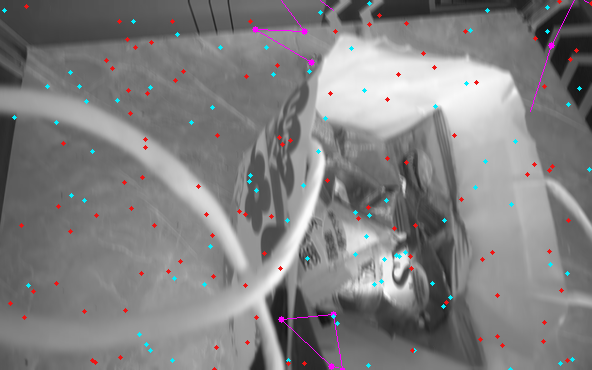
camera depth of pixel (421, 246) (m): 0.154
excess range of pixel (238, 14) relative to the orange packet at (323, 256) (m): 0.313
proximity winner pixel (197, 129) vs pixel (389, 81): pixel (389, 81)
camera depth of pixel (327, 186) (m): 0.140
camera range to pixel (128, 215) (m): 0.327
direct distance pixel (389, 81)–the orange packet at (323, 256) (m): 0.115
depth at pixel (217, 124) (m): 0.380
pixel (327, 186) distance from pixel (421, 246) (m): 0.085
